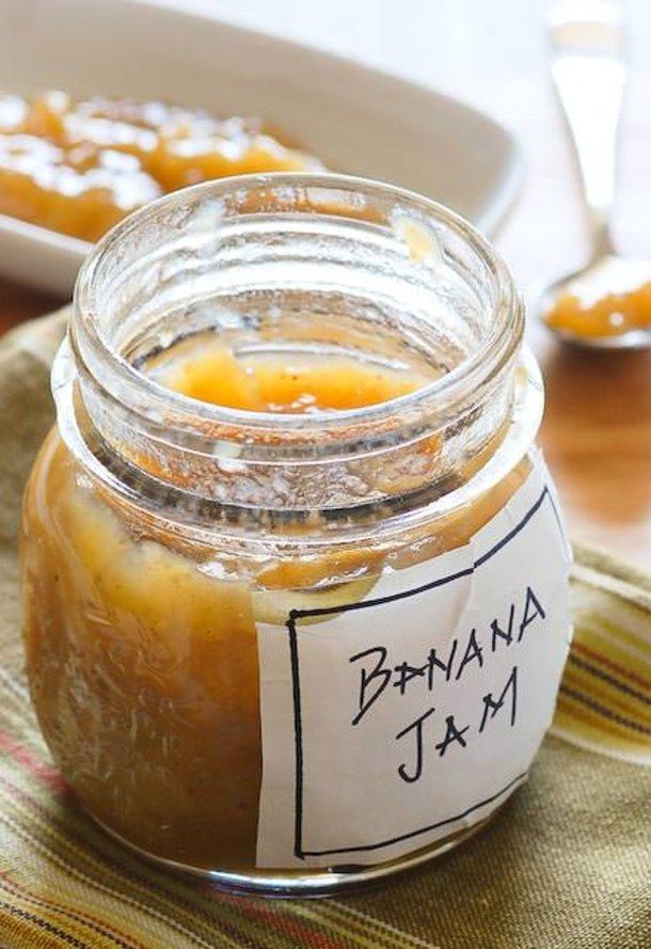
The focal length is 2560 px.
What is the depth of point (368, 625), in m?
0.399
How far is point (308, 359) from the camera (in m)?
0.455
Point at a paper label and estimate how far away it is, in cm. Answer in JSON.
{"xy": [414, 696], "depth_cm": 40.7}
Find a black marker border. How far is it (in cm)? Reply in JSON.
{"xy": [363, 606], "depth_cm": 39.8}
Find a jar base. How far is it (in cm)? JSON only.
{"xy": [298, 878], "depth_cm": 42.9}
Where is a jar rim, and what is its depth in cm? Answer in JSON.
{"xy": [269, 422], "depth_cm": 38.4}
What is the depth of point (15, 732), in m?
0.468
